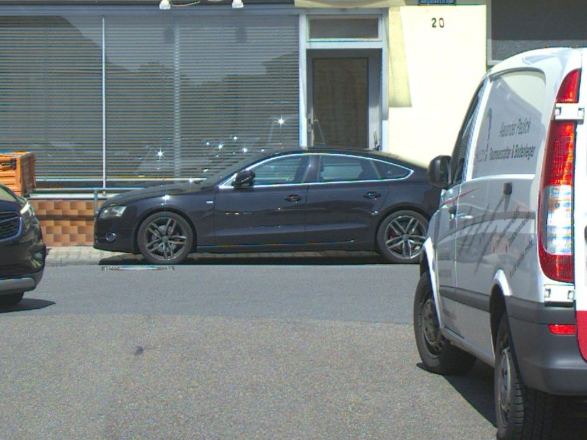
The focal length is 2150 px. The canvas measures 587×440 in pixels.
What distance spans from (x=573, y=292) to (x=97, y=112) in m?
23.2

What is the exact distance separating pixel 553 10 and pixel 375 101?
14.4ft

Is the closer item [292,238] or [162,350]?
[162,350]

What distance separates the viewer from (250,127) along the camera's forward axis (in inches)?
1258

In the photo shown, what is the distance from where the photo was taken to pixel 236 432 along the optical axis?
1063cm

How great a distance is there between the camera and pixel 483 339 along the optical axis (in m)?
11.6

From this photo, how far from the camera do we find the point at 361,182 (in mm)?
25215

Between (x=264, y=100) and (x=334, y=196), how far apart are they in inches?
280

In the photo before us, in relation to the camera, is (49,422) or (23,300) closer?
(49,422)

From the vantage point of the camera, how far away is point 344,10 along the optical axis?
28040 mm

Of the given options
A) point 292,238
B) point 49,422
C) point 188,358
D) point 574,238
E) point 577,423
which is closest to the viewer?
point 574,238

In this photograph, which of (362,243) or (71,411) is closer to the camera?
(71,411)

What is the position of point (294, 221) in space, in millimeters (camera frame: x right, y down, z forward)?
(7, 19, 25072)

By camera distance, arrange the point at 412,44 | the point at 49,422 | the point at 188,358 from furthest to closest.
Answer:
the point at 412,44 > the point at 188,358 > the point at 49,422

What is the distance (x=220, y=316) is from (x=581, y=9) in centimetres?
1206

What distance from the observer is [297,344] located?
15.1 m

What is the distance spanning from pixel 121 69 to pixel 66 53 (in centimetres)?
417

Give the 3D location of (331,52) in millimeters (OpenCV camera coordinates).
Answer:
(499, -2211, 28586)

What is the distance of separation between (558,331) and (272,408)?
8.84 ft

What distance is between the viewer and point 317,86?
3201cm

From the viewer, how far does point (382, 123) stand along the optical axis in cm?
3210

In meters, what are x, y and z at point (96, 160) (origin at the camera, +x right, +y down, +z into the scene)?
(-2.94, -0.89, 32.01)

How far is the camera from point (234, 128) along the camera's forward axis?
92.1ft
